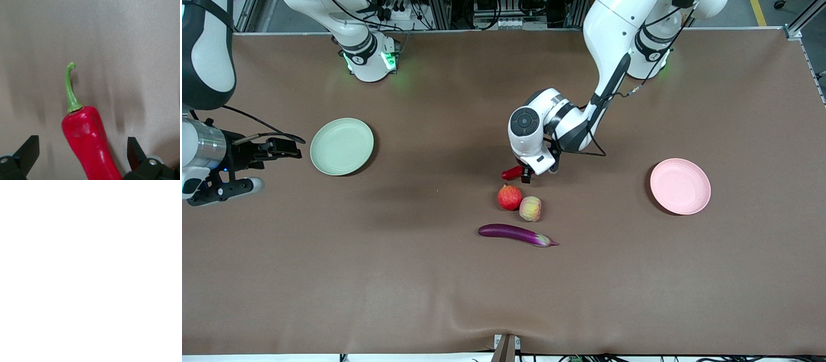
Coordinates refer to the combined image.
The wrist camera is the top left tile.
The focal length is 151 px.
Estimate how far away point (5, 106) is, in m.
0.186
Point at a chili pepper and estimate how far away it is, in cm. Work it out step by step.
Pixel: (86, 143)
Edge pixels: (63, 133), (100, 119)
Apparent size = sqrt((100 - 63)**2 + (133 - 119)**2) = 40 px
Physical size ~ 4.0 cm
Distance from the camera = focal length * physical size / apparent size = 151 * 4.0 / 40 = 15.1 cm
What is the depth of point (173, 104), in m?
0.161
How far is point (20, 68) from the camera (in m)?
0.179
